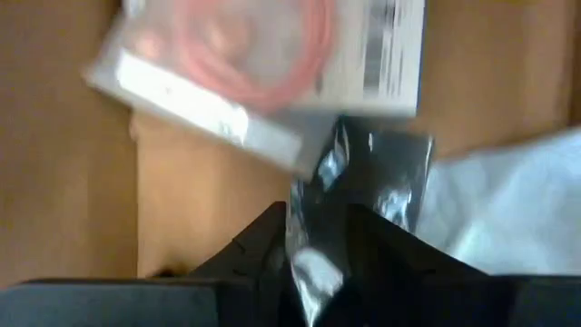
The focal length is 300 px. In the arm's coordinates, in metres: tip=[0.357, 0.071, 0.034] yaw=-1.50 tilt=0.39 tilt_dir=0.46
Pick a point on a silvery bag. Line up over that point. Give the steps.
Silvery bag: pixel (363, 173)
Where the gripper would land: (321, 200)
Error right in the picture ~ 0.020 m
Error up in the picture ~ 0.015 m
Picture right, in the arm's axes = (cos(yaw), sin(yaw)) = (cos(-1.50), sin(-1.50)) = (0.071, -0.997)
Picture up, in the arm's axes = (-sin(yaw), cos(yaw)) = (0.997, 0.071)
Move = error right * picture right + error up * picture up = 0.020 * (0.071, -0.997) + 0.015 * (0.997, 0.071) = (0.016, -0.019) m
Target = tip + move = (0.357, 0.071) + (0.016, -0.019) = (0.373, 0.052) m
Length of the move = sqrt(0.016**2 + (-0.019)**2) = 0.025 m
Lined up before moving (within 0.02 m)? 0.025 >= 0.02, so no
